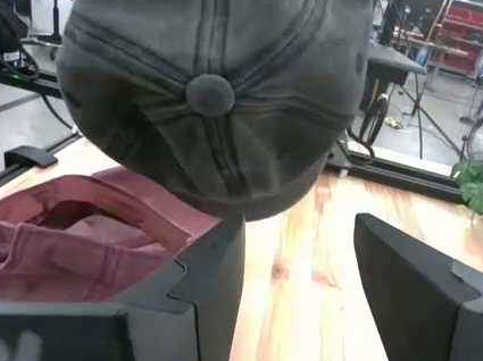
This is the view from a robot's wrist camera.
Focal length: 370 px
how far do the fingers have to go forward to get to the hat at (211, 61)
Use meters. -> 0.018 meters.
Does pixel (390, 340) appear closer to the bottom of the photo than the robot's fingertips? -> Yes.
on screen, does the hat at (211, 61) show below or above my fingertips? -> Above.
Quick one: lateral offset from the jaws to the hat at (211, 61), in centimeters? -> Left 2.7 centimeters.
